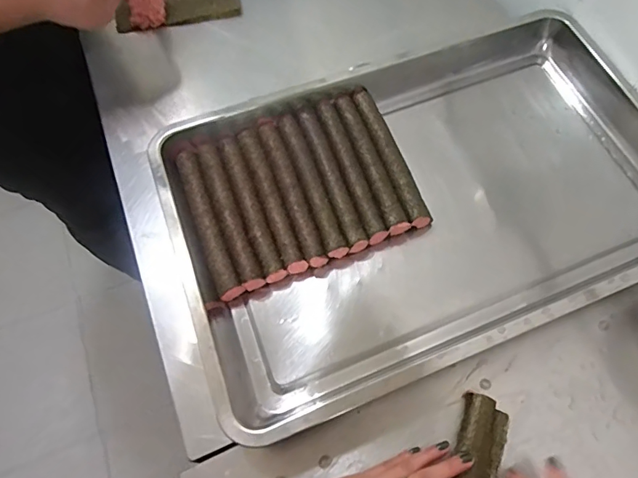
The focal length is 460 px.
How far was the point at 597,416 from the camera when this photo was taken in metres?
0.431

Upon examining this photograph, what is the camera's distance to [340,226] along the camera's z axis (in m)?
0.527

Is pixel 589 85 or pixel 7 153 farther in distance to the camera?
pixel 7 153

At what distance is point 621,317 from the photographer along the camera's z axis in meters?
0.465

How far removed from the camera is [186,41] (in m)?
0.726

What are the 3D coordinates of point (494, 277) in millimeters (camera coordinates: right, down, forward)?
(197, 43, 498)

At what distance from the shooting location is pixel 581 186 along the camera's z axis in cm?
55.8

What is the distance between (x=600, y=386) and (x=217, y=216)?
45.3 cm

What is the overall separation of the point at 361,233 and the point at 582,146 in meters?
0.322

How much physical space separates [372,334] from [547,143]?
1.137 feet

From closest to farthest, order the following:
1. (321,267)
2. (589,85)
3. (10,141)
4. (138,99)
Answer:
1. (321,267)
2. (589,85)
3. (138,99)
4. (10,141)

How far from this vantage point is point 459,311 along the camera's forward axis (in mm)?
487

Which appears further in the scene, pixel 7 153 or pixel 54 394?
pixel 54 394

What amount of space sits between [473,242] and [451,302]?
0.085m

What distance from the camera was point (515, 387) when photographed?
1.480 ft

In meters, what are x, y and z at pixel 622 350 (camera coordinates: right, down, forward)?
(0.324, 0.120, 0.453)

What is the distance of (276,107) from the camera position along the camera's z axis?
0.610 metres

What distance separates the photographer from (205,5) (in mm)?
735

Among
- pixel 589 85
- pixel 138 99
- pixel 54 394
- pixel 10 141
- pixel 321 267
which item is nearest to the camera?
pixel 321 267

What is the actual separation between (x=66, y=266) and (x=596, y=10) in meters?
1.425

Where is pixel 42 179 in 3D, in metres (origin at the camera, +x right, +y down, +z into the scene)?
(-0.521, -0.112, 0.968)

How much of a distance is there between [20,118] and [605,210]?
0.924 meters
